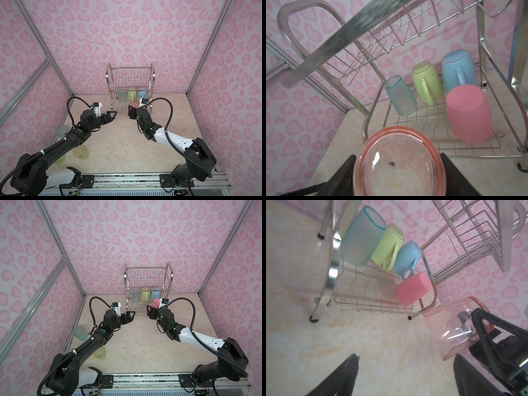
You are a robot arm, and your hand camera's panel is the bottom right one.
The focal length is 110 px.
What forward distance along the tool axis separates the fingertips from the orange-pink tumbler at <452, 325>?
68 mm
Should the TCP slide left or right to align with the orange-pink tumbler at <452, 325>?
right
